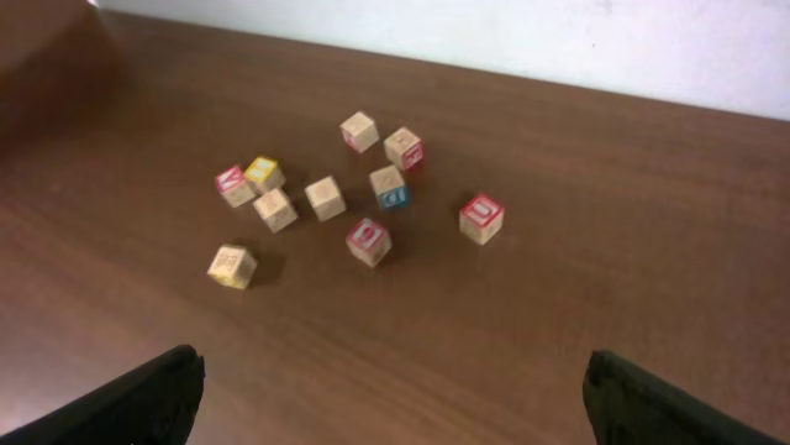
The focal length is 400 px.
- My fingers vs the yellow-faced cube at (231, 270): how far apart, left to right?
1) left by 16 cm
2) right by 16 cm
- 1
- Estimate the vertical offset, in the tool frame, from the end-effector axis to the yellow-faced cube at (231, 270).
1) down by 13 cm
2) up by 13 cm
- 1
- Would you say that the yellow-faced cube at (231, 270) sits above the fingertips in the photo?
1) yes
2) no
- 1
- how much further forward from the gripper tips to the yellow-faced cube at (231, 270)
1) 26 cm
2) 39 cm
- 1
